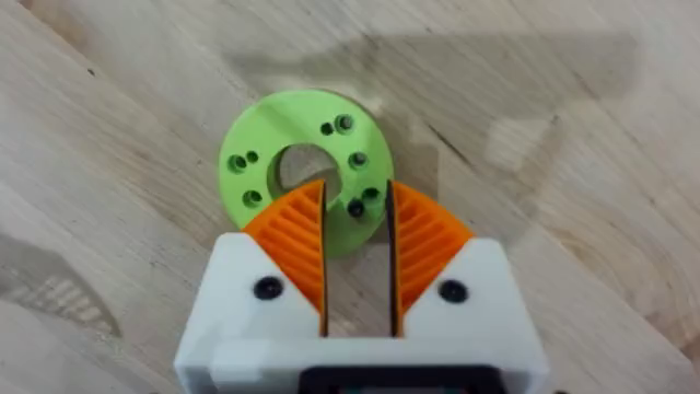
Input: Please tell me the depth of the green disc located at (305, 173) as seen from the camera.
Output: Its depth is about 22.2 cm.
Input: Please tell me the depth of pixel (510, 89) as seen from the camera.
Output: Its depth is about 21.1 cm.
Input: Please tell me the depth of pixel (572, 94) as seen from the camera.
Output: Its depth is about 21.0 cm.
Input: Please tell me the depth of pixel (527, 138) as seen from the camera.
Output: Its depth is about 21.5 cm.
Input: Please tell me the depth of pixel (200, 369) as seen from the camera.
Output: Its depth is about 10.3 cm.
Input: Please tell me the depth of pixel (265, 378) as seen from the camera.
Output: Its depth is about 10.2 cm.
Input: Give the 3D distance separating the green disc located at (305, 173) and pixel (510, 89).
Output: Somewhere around 11.8 cm.
